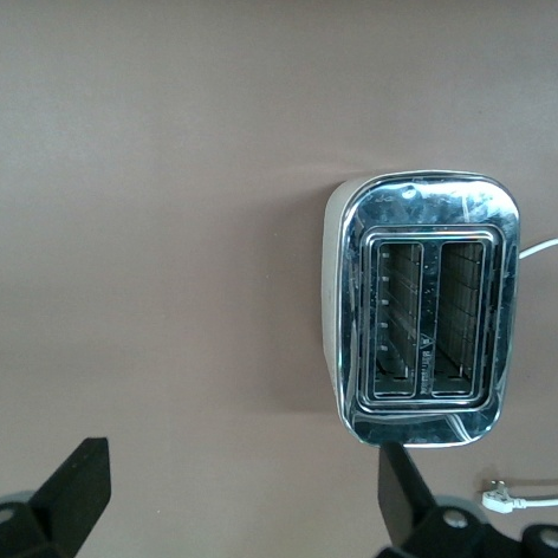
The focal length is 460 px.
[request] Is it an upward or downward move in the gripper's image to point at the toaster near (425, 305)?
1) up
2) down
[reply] 1
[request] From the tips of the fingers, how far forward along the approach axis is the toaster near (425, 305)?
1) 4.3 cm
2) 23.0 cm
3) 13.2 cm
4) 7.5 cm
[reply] 2
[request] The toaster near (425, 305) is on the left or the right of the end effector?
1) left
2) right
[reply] 2
